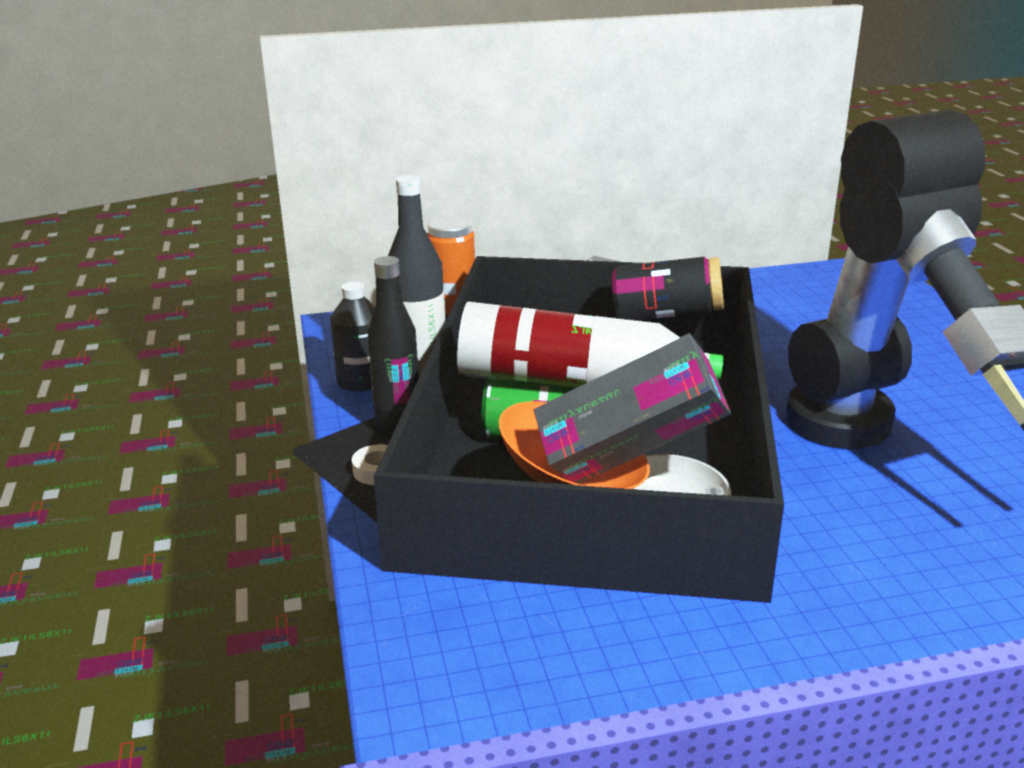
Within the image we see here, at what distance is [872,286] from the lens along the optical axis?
3.937ft

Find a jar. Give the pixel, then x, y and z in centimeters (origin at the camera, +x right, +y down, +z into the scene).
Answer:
(667, 288), at (21.2, -13.0, 142.1)

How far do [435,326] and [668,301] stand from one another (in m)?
0.322

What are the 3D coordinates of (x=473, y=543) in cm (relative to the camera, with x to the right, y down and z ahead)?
(-3.9, 16.2, 106.3)

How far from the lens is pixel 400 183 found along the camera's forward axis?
1.290 m

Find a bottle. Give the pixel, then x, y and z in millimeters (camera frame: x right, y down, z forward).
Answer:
[391, 348], at (-146, -43, 1270)

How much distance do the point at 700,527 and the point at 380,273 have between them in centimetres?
48.9

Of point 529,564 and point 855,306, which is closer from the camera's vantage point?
point 529,564

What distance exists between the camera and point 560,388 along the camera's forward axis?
1.276 metres

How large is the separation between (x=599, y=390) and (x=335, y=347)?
0.476m

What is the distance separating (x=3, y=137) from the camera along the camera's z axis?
4.225m

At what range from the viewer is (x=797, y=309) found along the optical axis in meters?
1.667

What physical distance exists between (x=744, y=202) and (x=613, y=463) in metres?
1.033

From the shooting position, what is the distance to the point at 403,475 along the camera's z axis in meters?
1.041

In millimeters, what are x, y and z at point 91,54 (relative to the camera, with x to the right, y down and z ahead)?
(-1721, -1348, 4275)

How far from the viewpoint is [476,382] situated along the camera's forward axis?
1.458 metres

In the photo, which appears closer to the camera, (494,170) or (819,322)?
(819,322)

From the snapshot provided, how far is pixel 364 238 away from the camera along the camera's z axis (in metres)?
1.853

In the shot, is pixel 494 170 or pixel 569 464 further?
pixel 494 170
